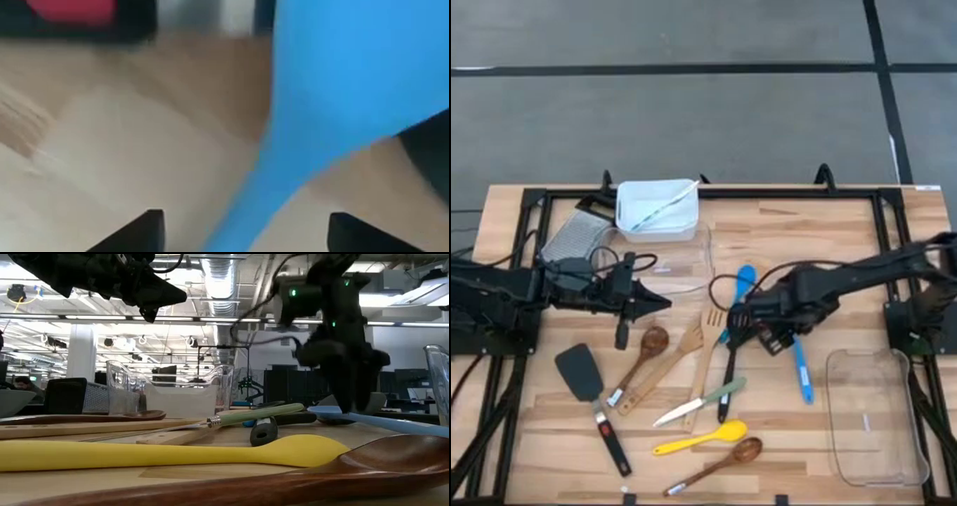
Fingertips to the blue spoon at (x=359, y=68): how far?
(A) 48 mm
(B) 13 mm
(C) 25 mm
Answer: A
